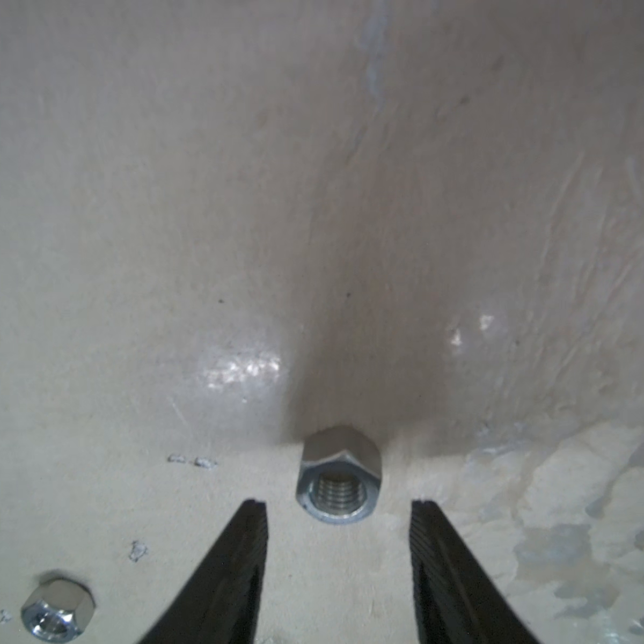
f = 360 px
### how far left or right do the fingers have to go to be in line with the nut seen at (x=60, y=605)
(A) right 0.110m
(B) left 0.110m
B

### Along the line the hand is pointing, how far ahead of the fingertips does the nut seen at (x=60, y=605) lie?
(A) 0.028m
(B) 0.080m
(C) 0.017m
(D) 0.048m
C

### I want to point straight at the nut seen at (x=60, y=605). In my camera view, up or down?
(A) up
(B) down
B

